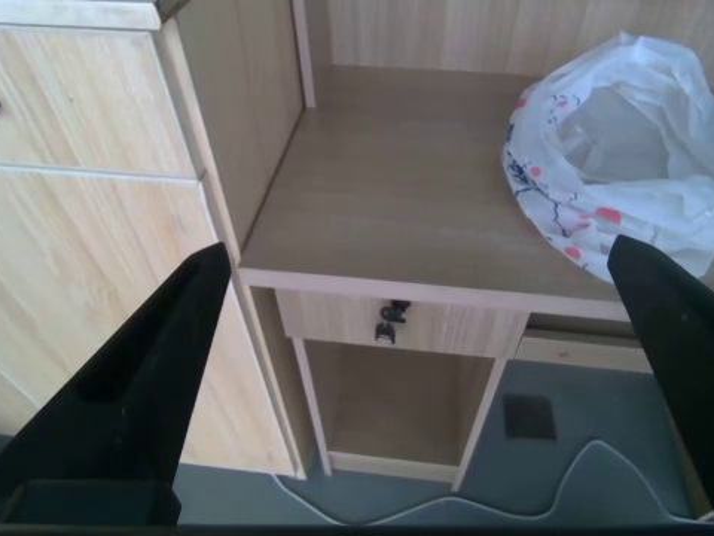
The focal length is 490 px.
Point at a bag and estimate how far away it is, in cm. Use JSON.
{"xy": [640, 142], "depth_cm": 61.7}
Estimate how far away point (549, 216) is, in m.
0.50
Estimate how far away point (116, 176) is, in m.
0.42
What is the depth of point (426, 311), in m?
0.53
